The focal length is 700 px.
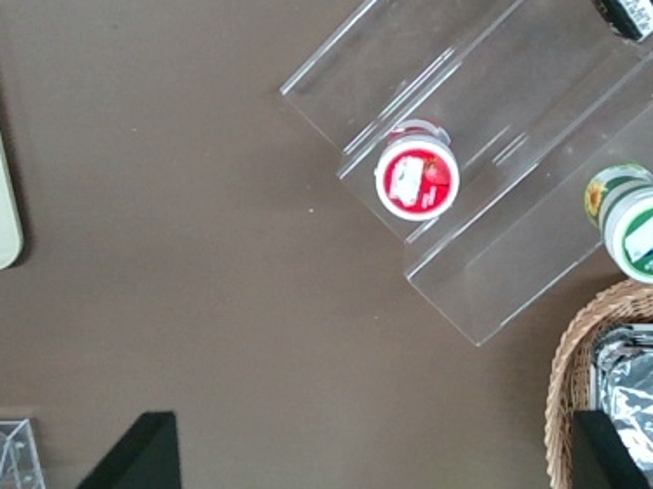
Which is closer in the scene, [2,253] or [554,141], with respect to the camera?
[554,141]

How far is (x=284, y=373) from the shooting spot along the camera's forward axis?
0.693m

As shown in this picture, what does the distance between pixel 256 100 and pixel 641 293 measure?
14.67 inches

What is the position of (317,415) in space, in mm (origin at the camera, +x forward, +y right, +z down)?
(705, -7, 167)

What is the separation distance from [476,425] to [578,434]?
1.907 ft

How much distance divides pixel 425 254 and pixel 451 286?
3.2cm

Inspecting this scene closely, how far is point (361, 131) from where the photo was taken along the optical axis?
59.1 centimetres

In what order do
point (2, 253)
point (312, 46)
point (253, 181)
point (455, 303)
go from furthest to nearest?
point (2, 253)
point (253, 181)
point (312, 46)
point (455, 303)

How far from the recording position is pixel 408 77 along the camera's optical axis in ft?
1.869

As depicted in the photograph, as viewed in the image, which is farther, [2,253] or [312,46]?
[2,253]

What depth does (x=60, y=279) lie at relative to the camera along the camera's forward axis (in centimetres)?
68.8

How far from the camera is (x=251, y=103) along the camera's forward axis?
1.968 ft

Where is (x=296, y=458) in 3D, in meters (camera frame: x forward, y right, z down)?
(0.728, -0.027, 0.213)

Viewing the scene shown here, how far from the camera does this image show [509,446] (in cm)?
68.7

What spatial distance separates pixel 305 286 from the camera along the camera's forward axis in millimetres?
655

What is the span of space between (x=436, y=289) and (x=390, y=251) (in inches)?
4.10

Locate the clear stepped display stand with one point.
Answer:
(552, 79)

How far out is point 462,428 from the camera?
2.257 ft
